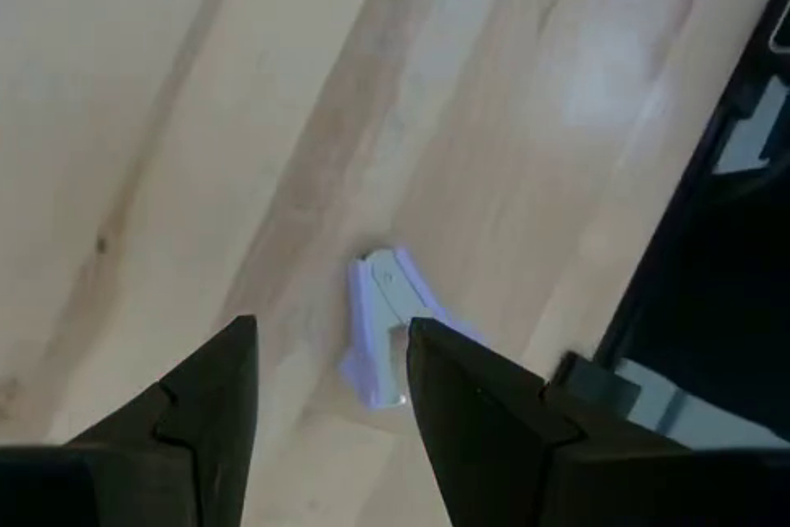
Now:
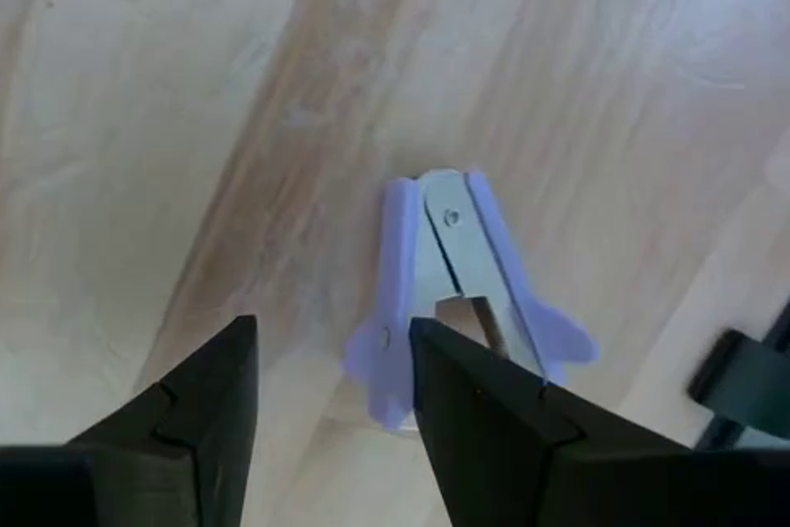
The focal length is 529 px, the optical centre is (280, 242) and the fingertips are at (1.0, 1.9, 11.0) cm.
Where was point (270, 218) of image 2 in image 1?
[277, 276]
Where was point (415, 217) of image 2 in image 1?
[364, 276]
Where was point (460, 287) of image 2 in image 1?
[400, 318]
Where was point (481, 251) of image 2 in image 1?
[410, 295]
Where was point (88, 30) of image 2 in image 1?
[180, 168]
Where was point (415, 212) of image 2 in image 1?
[364, 273]
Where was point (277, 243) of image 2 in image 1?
[279, 291]
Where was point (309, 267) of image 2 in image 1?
[298, 307]
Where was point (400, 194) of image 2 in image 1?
[355, 262]
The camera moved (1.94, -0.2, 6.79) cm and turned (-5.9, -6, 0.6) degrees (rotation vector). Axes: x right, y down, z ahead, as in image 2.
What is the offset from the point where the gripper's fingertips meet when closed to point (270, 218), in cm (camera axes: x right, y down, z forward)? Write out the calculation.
Same point in image 1: (277, 276)
Lens distortion: small
Without the rotation = (277, 276) rotated by (5.9, 6, -0.6) degrees = (333, 221)
Shift in x = 333 − 270 = 63 px
Pixels from centre = 333 − 280 = 53 px
Depth = (focal length × move right − pixels from centre × move ahead) ÷ shift = (529 × 1.94 − 53 × 6.79) ÷ 63 = (1026.26 − 359.87) ÷ 63 = 666.39 ÷ 63 = 10.6 cm
Right of the camera = (x − centre x) × depth ÷ focal length = (270 − 280) × 10.6 ÷ 529 = -0.2 cm
Down from the camera = (y − centre y) × depth ÷ focal length = (218 − 242) × 10.6 ÷ 529 = -0.5 cm
From the fingertips = (right, down, depth) − fingertips = (-0.2, -0.5, 10.6) − (1.0, 1.9, 11.0) = (-1.2, -2.4, -0.4) cm
Is that point where the fingertips would close? no
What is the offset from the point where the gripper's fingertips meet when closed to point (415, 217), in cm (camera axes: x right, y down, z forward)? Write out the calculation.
Same point in image 1: (364, 276)
Lens distortion: small
Without the rotation = (364, 276) rotated by (5.9, 6, -0.6) degrees = (422, 220)
Shift in x = 422 − 415 = 7 px, too small to triangulate
Depth ≈ 10.8 cm
Right of the camera = (x − centre x) × depth ÷ focal length = (415 − 280) × 10.8 ÷ 529 = 2.8 cm
Down from the camera = (y − centre y) × depth ÷ focal length = (217 − 242) × 10.8 ÷ 529 = -0.5 cm
From the fingertips = (right, down, depth) − fingertips = (2.8, -0.5, 10.8) − (1.0, 1.9, 11.0) = (1.8, -2.4, -0.2) cm
Is that point where the fingertips would close? no
